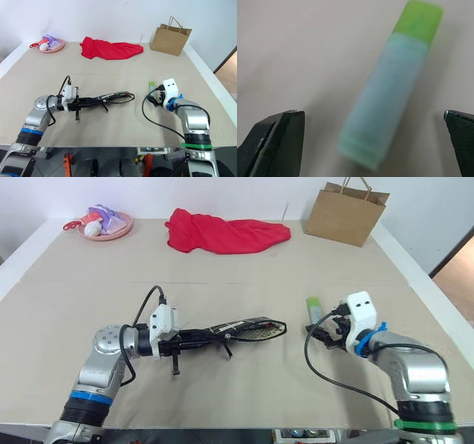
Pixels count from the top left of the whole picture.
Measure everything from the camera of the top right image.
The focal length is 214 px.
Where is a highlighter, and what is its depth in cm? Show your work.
Location: (392, 87)
Opposite edges: (372, 73), (411, 90)
Size in the image = √((411 − 372)² + (90 − 73)²) = 43 px
Actual size ≈ 2.3 cm
Distance = focal length × actual size ÷ size in the image = 214 × 2.3 ÷ 43 = 11.4 cm
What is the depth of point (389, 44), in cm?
12.3
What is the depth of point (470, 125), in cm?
8.0
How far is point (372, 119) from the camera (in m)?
0.10
